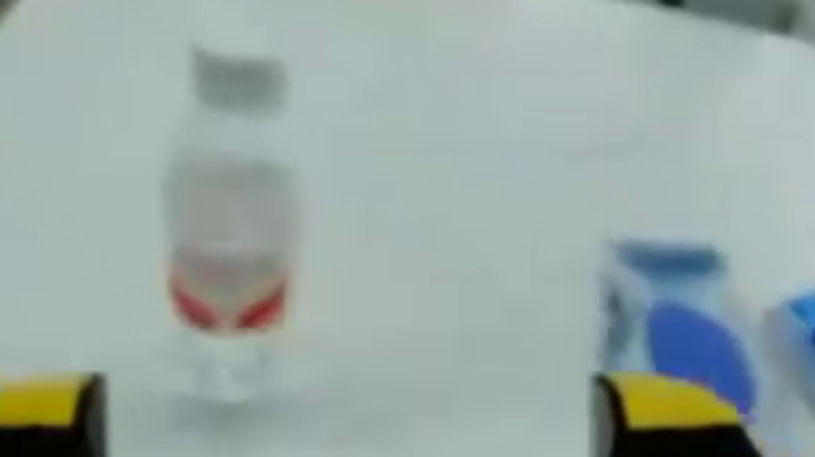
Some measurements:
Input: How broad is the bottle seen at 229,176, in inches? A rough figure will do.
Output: 2
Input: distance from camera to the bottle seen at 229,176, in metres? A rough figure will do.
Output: 0.19
